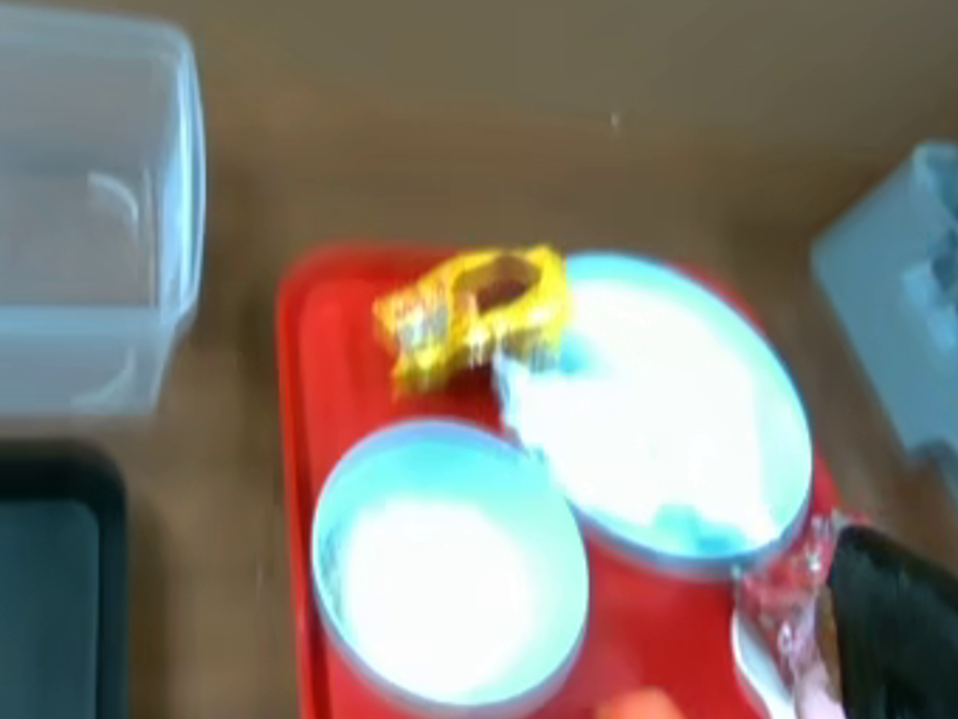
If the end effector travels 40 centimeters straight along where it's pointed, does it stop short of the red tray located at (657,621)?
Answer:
no
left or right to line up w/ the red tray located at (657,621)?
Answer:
right
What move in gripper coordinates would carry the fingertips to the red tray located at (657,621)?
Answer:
right 12.7 centimeters, down 27.3 centimeters, forward 23.6 centimeters
